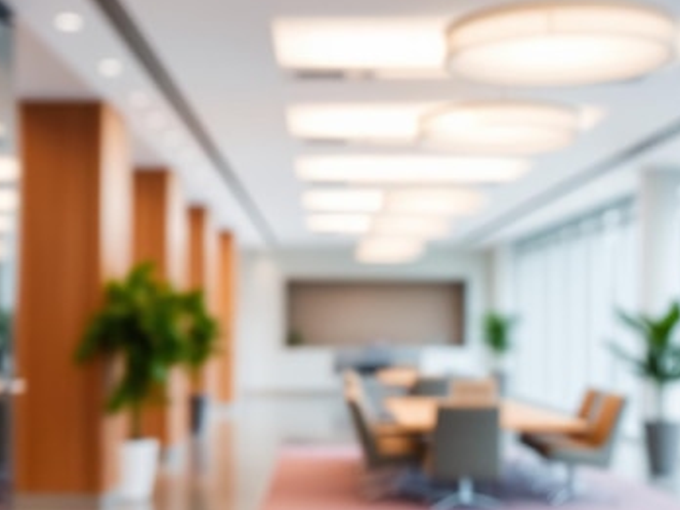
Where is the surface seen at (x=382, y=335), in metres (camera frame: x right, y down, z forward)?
(0.96, 1.85, 24.60)

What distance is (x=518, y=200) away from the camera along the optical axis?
15671 mm

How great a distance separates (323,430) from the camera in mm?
15416

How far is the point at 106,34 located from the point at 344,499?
4.49 metres

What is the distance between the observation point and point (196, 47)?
24.1 ft

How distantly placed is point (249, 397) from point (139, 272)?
46.8 ft

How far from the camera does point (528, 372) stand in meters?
22.8

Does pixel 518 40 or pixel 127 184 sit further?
pixel 127 184

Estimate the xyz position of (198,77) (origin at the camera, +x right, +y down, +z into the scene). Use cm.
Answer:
(-108, -134, 819)

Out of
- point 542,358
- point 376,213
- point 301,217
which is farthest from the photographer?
point 542,358

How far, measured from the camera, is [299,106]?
365 inches

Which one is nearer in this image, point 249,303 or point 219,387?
point 219,387

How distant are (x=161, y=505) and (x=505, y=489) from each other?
3.18 metres

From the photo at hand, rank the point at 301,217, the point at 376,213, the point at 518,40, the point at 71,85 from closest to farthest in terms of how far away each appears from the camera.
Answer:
the point at 518,40 < the point at 71,85 < the point at 376,213 < the point at 301,217

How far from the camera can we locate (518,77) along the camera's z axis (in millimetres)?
5845

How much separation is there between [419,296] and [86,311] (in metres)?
16.5

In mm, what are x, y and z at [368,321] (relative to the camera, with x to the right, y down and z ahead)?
(651, 1535, 24667)

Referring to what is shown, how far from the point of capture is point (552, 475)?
10788 millimetres

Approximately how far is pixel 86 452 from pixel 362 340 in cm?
1640

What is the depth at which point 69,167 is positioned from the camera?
874 centimetres

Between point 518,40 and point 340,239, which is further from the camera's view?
point 340,239

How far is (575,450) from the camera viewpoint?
921 centimetres

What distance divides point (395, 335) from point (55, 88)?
16.8 metres
